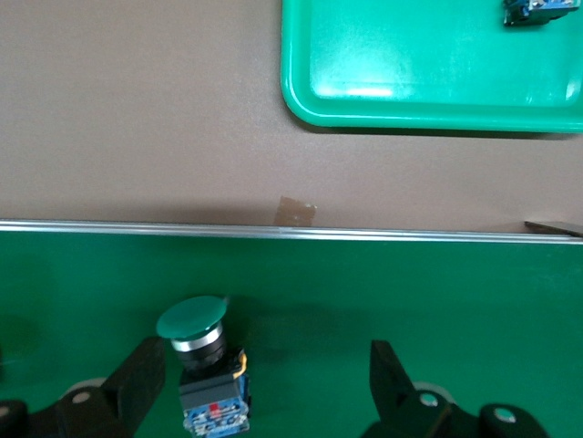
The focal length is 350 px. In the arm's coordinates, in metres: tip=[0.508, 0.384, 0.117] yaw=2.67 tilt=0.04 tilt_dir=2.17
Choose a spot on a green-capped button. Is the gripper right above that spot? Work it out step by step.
Green-capped button: at (205, 366)
Going straight down, the gripper lands at: (272, 306)
Gap right in the picture ≈ -0.036 m
Gap up in the picture ≈ -0.022 m
Picture right, in the arm's axes = (cos(yaw), sin(yaw)) = (cos(2.67), sin(2.67)) = (-0.891, 0.454)
Picture up, in the arm's axes = (-sin(yaw), cos(yaw)) = (-0.454, -0.891)
Move = gap right · picture right + gap up · picture up = -0.036 · (-0.891, 0.454) + (-0.022) · (-0.454, -0.891) = (0.042, 0.003) m
Goal = tip + move = (0.508, 0.384) + (0.042, 0.003) = (0.550, 0.387) m
Length of the move = √(0.042² + 0.003²) = 0.042 m
Lined up (within 0.02 m)? 0.042 ≥ 0.02, so no
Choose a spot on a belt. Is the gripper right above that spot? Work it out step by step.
Belt: at (364, 284)
Going straight down, the gripper lands at: (272, 306)
Gap right in the picture ≈ 0.057 m
Gap up in the picture ≈ 0.012 m
Picture right, in the arm's axes = (cos(yaw), sin(yaw)) = (cos(2.67), sin(2.67)) = (-0.891, 0.454)
Picture up, in the arm's axes = (-sin(yaw), cos(yaw)) = (-0.454, -0.891)
Move = gap right · picture right + gap up · picture up = 0.057 · (-0.891, 0.454) + 0.012 · (-0.454, -0.891) = (-0.056, 0.015) m
Goal = tip + move = (0.508, 0.384) + (-0.056, 0.015) = (0.452, 0.399) m
Length of the move = √((-0.056)² + 0.015²) = 0.058 m
Lined up (within 0.02 m)? 0.058 ≥ 0.02, so no
